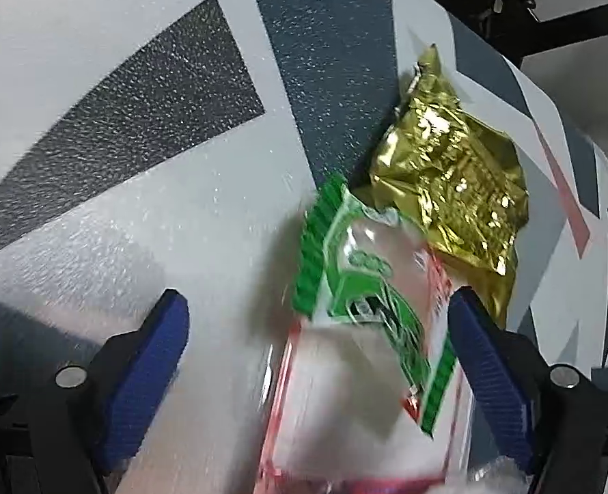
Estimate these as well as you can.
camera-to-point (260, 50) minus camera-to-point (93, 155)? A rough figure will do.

5 cm.

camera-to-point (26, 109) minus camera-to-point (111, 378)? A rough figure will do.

3 cm.

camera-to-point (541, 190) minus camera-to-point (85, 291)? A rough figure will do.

18 cm.

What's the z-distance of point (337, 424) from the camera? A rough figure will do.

15 cm.

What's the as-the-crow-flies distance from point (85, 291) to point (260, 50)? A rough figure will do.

12 cm.

